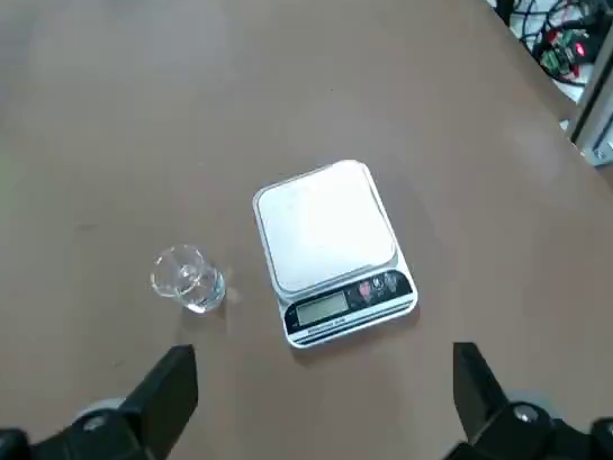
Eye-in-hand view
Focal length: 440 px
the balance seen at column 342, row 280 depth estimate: 0.474m
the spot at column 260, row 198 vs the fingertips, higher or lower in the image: higher
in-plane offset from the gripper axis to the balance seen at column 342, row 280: left 0.003m, then down 0.077m
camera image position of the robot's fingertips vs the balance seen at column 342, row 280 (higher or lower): lower
